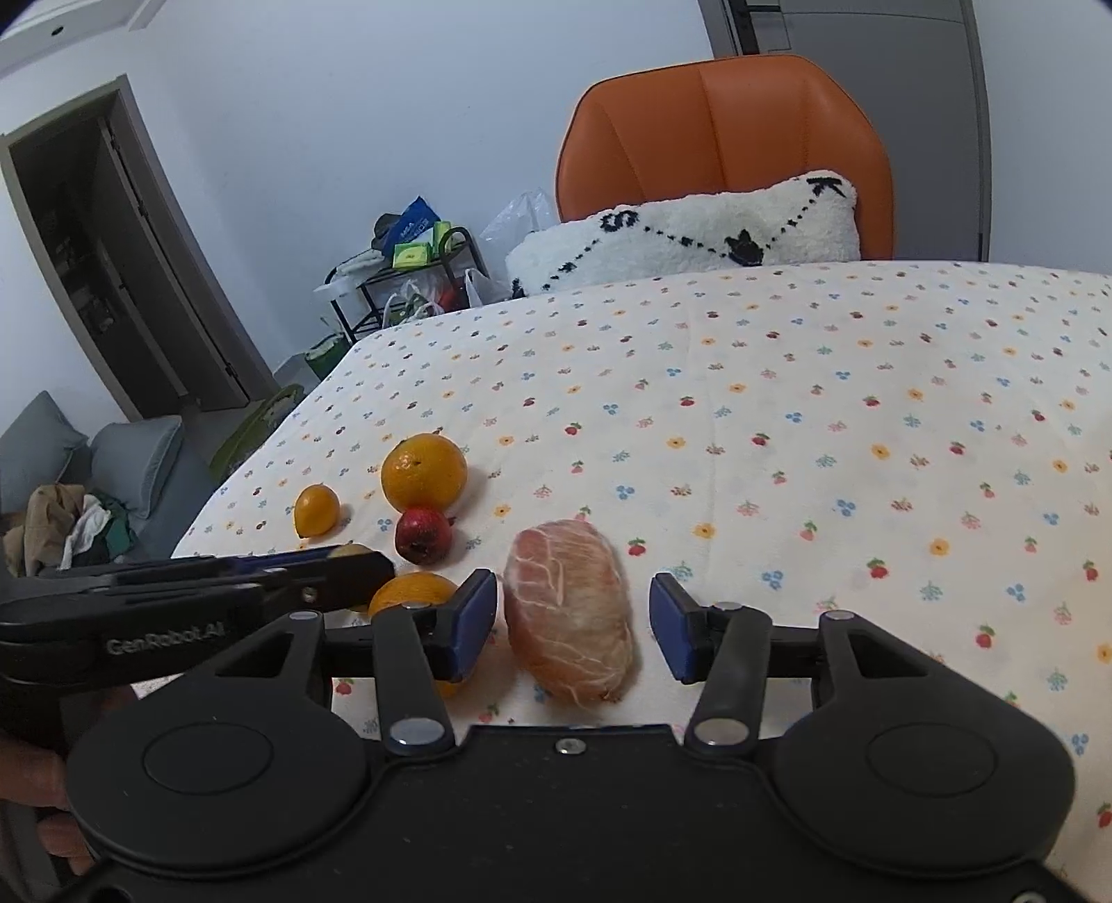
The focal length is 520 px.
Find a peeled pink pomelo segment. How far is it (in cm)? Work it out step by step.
Pixel: (569, 608)
Opposite edges: (507, 626), (630, 603)
Apparent span = sqrt((630 - 507)**2 + (626 - 603)**2) = 125 px
Real span ~ 3.4 cm
Distance = focal length * real span / apparent span = 520 * 3.4 / 125 = 14.1 cm
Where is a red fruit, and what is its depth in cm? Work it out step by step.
Pixel: (424, 534)
Opposite edges: (395, 529), (451, 545)
Apparent span = sqrt((451 - 395)**2 + (545 - 529)**2) = 58 px
Real span ~ 2.4 cm
Distance = focal length * real span / apparent span = 520 * 2.4 / 58 = 21.5 cm
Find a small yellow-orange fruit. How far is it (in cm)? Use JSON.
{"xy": [316, 510], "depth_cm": 24.2}
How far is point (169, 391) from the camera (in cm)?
273.7
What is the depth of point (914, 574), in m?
0.143
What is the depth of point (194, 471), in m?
1.264
